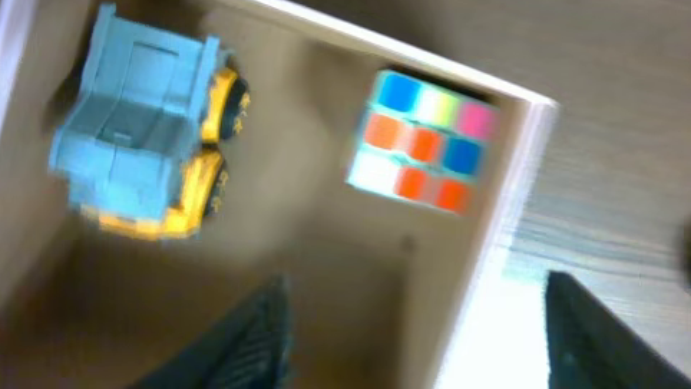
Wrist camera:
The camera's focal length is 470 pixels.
Input: Suppose the toy truck is centered in the frame; which way should the camera turn to center the multicolour puzzle cube at column 426, row 125 instead, right or left?
Output: right
Input: Suppose the robot is aiming for the multicolour puzzle cube at column 426, row 125 but is positioned above the toy truck by mistake. To fix this, should it move left or right?
Output: right
